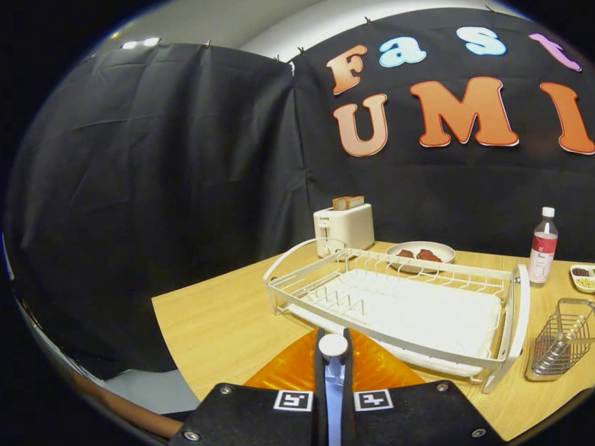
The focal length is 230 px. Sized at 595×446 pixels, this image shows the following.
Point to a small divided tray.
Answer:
(592,278)

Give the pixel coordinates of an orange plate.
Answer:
(287,375)

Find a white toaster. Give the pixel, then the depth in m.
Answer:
[344, 226], 0.611 m

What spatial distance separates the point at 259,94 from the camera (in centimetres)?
97.9

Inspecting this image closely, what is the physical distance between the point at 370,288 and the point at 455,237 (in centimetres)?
43.1

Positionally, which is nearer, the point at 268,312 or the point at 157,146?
the point at 268,312

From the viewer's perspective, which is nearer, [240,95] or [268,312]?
[268,312]

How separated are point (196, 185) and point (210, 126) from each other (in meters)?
0.298

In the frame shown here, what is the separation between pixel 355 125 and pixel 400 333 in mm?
875

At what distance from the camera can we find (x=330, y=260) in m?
0.484

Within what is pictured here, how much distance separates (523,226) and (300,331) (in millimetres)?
686

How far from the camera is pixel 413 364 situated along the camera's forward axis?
0.668ft

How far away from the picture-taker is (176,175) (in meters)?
0.795

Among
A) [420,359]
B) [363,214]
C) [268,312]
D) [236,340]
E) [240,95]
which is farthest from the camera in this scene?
[240,95]

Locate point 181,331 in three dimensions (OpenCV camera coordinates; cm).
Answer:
(-25.6, 25.0, 38.4)

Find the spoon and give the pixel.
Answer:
[333,346]

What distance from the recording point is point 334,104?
904mm

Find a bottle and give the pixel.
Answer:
[543, 247]

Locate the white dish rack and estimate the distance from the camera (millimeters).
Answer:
[399,304], 350 millimeters

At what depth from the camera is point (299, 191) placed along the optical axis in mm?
1131

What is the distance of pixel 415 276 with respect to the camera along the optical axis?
44.8 centimetres

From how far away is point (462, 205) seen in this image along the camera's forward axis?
58.1cm

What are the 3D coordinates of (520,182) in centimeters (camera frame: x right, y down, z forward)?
(62.1, -15.4, 40.6)
